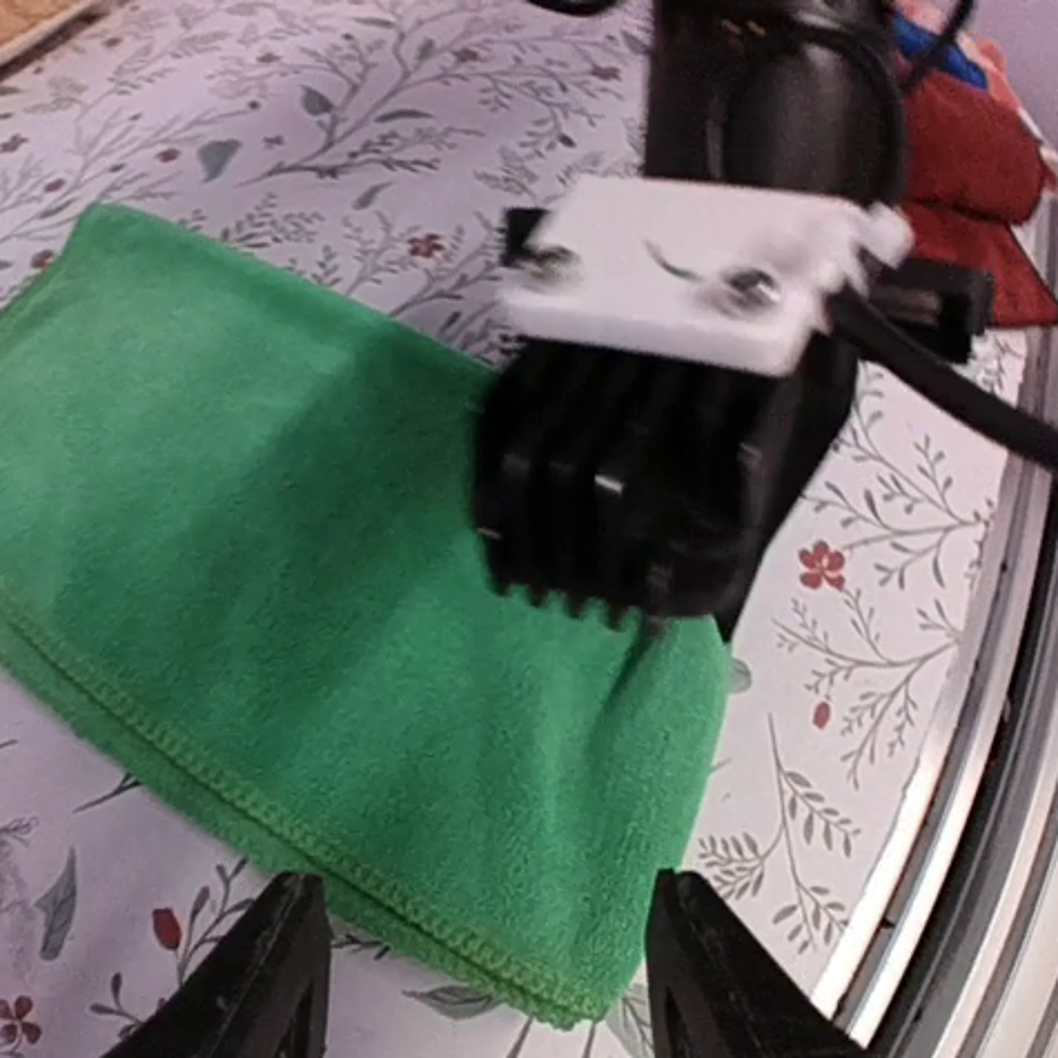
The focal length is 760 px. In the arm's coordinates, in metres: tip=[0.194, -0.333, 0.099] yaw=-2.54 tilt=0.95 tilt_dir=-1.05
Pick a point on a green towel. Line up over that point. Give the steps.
Green towel: at (179, 488)
Where the gripper would land: (453, 906)
Gap right in the picture ≈ -0.081 m
Gap up in the picture ≈ 0.107 m
Picture right, in the arm's axes = (cos(yaw), sin(yaw)) = (cos(-2.54), sin(-2.54)) = (-0.824, -0.566)
Picture up, in the arm's axes = (-sin(yaw), cos(yaw)) = (0.566, -0.824)
Move = gap right × picture right + gap up × picture up = -0.081 × (-0.824, -0.566) + 0.107 × (0.566, -0.824) = (0.127, -0.042) m
Target = tip + move = (0.194, -0.333) + (0.127, -0.042) = (0.321, -0.375) m
Length of the move = √(0.127² + (-0.042)²) = 0.134 m
Already lined up (within 0.02 m)? 0.134 ≥ 0.02, so no
